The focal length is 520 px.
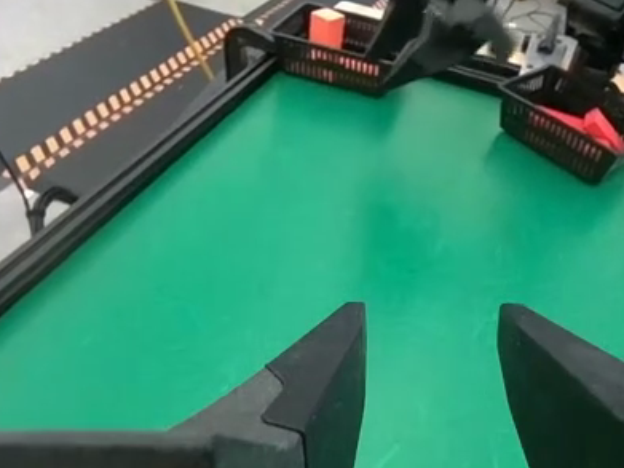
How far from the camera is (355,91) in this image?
0.614 metres

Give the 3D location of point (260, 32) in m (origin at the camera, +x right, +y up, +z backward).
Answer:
(-0.057, 0.235, -0.621)

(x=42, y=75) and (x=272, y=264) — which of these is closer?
(x=272, y=264)

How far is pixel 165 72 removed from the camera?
231.7cm

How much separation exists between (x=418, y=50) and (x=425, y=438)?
307 mm

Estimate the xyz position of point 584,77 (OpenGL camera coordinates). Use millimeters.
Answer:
(314, 181, -559)

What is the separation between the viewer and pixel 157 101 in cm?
214.6

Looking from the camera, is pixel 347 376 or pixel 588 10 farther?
pixel 588 10

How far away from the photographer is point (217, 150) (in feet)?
1.713

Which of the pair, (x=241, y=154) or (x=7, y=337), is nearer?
(x=7, y=337)

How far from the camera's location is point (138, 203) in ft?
1.524

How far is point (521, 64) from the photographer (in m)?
0.667

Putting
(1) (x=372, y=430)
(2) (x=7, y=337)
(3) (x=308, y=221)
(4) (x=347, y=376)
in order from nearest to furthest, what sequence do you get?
1. (4) (x=347, y=376)
2. (1) (x=372, y=430)
3. (2) (x=7, y=337)
4. (3) (x=308, y=221)

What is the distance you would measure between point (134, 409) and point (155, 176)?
22.6 centimetres

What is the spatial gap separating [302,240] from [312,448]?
37.5 centimetres

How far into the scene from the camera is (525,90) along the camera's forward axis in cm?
57.2

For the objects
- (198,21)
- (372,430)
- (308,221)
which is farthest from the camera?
(198,21)

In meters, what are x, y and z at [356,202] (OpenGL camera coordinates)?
(0.042, 0.029, -0.474)

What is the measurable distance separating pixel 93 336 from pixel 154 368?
0.165ft

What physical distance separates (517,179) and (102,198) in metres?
0.384

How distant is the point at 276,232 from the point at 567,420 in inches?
14.93

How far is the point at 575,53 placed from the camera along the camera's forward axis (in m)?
0.579

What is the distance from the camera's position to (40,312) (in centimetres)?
38.1
